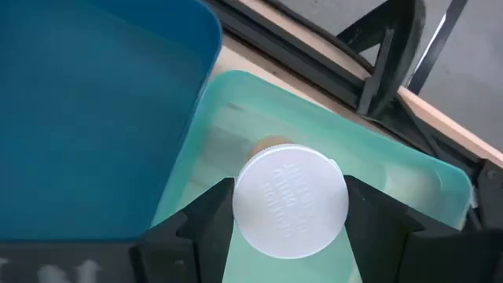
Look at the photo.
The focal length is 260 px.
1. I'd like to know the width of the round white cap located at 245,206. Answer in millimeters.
44 millimeters
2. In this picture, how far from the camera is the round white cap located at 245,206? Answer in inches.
3.8 inches
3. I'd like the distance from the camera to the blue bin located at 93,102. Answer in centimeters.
18.2 centimeters
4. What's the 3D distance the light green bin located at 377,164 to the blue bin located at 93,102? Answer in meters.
0.236 meters
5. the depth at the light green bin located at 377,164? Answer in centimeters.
22.8 centimeters
